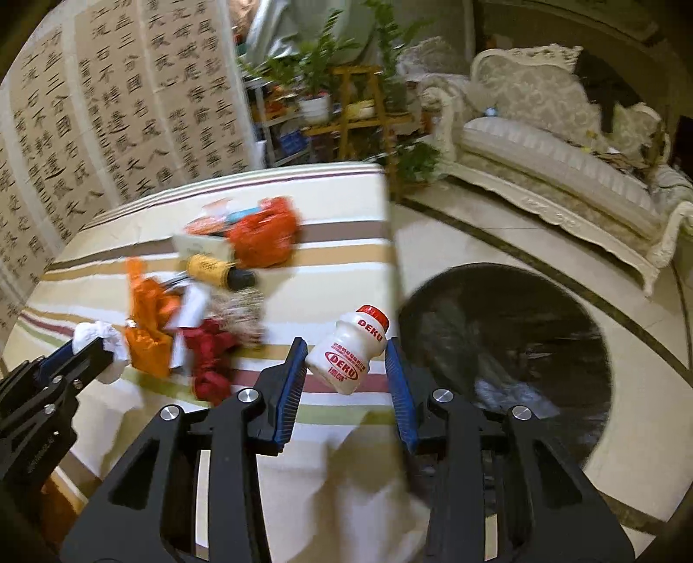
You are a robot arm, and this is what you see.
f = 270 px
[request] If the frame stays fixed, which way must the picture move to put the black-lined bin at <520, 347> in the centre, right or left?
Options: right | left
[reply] left
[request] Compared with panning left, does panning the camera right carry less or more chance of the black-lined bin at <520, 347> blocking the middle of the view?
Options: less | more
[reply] more
